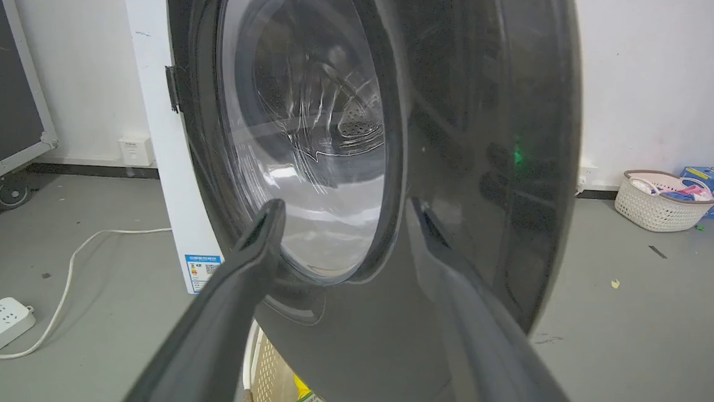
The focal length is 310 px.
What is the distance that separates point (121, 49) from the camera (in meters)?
0.87

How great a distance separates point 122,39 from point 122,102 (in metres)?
0.20

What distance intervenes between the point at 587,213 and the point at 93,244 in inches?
65.49

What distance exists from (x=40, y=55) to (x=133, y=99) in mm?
289

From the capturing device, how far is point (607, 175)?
4.065ft

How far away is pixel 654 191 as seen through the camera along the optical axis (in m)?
1.10

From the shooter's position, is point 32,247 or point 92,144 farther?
point 92,144

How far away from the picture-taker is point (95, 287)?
0.69m

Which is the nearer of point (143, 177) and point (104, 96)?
point (104, 96)

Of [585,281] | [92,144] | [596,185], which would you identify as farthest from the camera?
[596,185]

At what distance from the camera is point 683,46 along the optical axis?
97.3 centimetres

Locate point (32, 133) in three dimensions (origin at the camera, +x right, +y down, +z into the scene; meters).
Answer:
(-1.004, -0.208, 0.875)

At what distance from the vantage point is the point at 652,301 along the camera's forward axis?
815 mm

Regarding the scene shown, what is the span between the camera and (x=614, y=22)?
0.92 meters

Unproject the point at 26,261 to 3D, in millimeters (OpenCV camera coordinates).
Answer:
(-837, 153, 725)

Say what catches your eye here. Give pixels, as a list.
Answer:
- door [456,97]

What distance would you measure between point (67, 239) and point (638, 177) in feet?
6.39

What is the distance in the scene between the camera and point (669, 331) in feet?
2.40
